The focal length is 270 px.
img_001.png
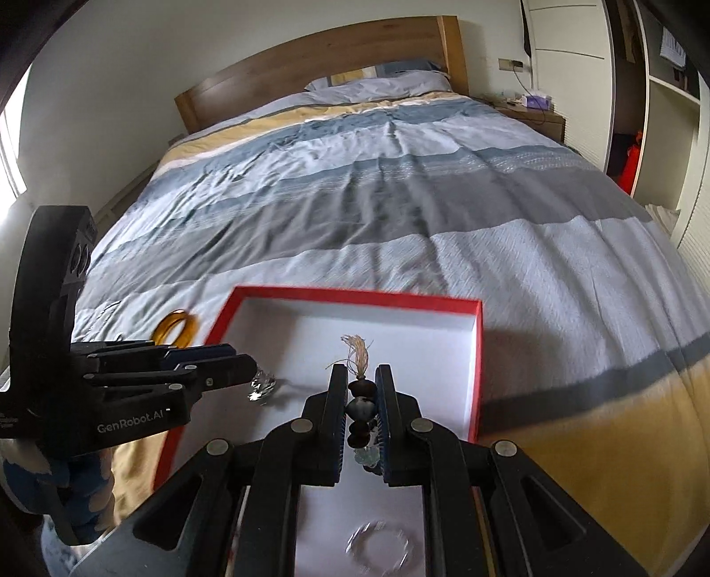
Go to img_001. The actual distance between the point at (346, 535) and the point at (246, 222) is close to 43.0 centimeters.
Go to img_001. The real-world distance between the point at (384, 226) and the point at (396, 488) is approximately 25.8 centimeters.
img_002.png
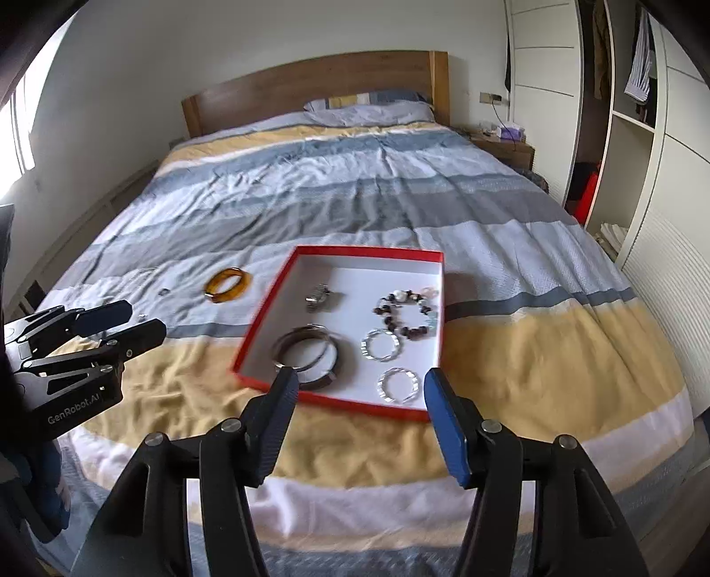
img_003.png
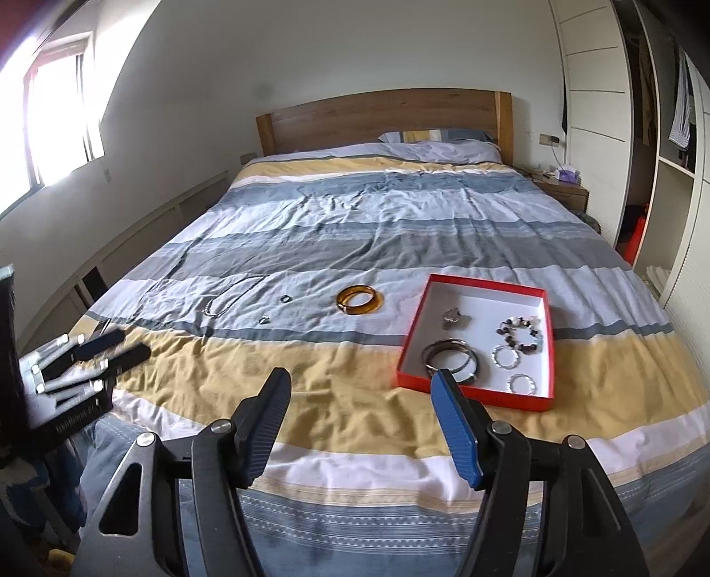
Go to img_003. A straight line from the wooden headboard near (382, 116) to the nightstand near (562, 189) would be 129.6 centimeters long.
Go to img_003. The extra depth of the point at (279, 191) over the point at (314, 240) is 52.9 centimeters.
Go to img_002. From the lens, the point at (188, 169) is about 109.5 centimeters away.
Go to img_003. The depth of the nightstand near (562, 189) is 130.3 centimeters.
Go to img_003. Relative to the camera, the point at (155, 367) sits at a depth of 40.5 centimeters.
